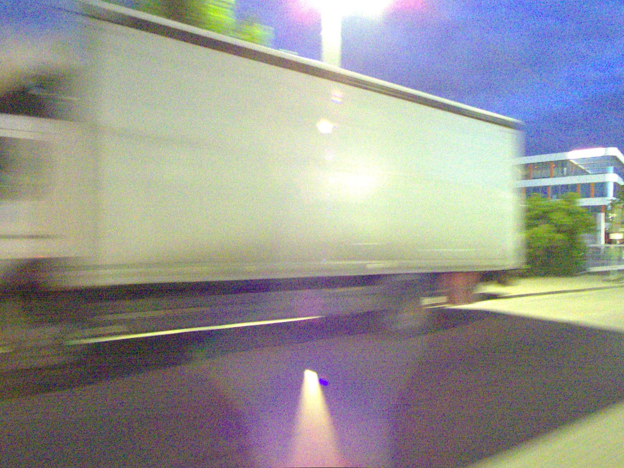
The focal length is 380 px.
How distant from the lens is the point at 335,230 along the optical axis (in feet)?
17.6

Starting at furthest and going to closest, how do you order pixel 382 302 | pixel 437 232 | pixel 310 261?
pixel 437 232 > pixel 382 302 > pixel 310 261

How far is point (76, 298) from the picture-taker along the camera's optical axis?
15.3ft

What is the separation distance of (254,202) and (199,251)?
0.87 meters

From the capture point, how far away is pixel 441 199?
252 inches

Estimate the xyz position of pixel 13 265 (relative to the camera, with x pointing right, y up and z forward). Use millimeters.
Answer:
(-2856, -289, 3818)

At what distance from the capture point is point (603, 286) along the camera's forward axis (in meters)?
13.7

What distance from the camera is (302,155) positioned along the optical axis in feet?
16.9

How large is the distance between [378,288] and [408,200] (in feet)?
4.68

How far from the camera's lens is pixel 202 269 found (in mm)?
4492

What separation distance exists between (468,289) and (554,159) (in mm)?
68722

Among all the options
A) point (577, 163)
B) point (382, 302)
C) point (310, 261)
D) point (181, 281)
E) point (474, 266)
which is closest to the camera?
point (181, 281)

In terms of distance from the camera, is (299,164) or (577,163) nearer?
(299,164)

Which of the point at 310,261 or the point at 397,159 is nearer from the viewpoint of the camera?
the point at 310,261

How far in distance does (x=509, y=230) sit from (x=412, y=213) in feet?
8.13

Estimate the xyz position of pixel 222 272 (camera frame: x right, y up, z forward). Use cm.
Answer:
(-106, -44, 459)

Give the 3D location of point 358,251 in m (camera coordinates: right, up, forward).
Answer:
(0.69, -0.25, 5.56)

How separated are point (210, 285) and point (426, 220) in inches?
142

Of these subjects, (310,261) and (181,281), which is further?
(310,261)

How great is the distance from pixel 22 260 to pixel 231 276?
204 cm

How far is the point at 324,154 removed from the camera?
533 cm

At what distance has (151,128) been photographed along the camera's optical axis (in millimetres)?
4298

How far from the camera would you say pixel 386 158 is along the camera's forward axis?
582 cm
